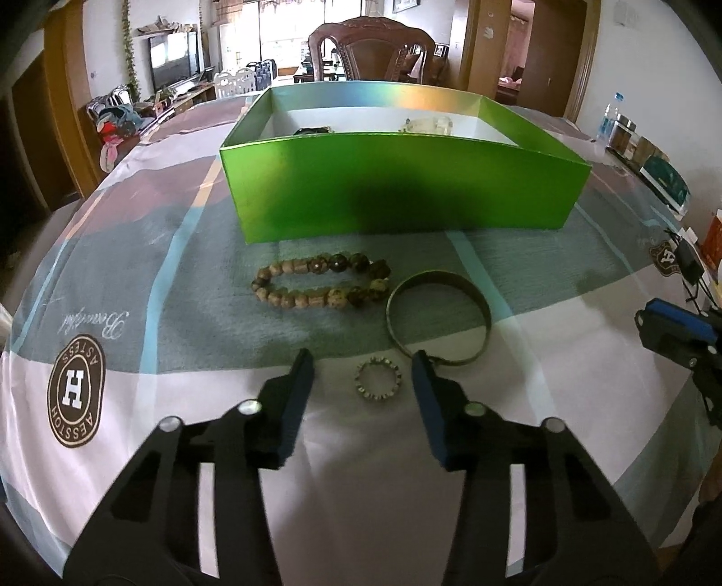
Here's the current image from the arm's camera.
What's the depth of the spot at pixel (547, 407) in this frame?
About 0.113 meters from the camera.

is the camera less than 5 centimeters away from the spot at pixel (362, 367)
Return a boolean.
false

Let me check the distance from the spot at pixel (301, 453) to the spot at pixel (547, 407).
Roughly 0.125 meters in a straight line.

